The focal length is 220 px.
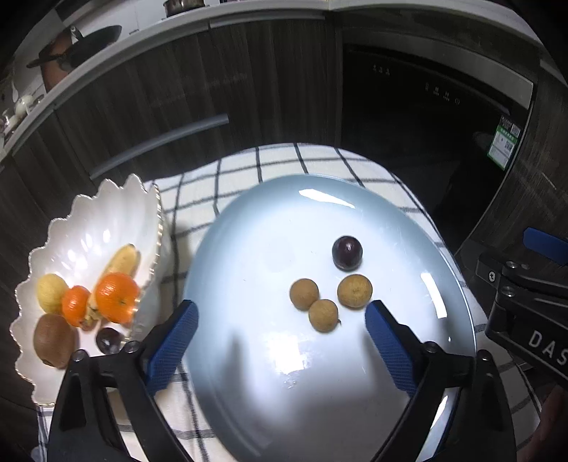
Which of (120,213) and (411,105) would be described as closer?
(120,213)

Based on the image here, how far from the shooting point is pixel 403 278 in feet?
0.568

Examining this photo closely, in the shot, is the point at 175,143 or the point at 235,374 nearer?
the point at 235,374

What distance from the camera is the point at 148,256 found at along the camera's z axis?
20.7cm

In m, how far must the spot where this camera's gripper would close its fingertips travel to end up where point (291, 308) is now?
0.048

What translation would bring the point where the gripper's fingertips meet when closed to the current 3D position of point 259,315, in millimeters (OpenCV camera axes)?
(-18, 26, 42)

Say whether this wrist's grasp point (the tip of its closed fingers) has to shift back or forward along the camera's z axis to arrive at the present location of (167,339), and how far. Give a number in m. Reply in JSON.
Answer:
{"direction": "back", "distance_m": 0.057}

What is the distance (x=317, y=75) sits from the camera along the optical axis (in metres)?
0.585

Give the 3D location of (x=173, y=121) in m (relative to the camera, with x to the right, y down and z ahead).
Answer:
(-0.358, -0.399, 0.582)

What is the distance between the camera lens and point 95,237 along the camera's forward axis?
234 mm

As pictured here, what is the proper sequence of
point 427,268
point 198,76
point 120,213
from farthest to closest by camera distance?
1. point 198,76
2. point 120,213
3. point 427,268

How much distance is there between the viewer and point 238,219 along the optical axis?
8.77 inches

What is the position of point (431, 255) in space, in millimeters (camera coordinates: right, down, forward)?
(138, 13, 166)

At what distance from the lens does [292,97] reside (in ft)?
2.099

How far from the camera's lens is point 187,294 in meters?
0.167

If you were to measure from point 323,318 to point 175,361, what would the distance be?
10.3cm

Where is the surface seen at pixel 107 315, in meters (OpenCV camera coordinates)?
(-0.155, 0.066, 0.140)

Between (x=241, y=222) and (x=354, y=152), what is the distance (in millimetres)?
666

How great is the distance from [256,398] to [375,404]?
89 millimetres

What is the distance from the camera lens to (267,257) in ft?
0.674

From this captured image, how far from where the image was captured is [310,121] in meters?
0.728

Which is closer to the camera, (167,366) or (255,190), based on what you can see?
(167,366)

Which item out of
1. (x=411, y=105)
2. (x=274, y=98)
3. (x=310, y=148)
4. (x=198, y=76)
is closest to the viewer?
(x=310, y=148)

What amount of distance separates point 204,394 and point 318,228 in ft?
0.597

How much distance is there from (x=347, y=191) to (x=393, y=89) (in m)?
0.425

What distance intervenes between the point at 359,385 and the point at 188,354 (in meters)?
0.129

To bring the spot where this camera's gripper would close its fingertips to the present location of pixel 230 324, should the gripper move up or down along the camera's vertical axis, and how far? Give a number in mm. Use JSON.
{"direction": "down", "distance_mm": 33}
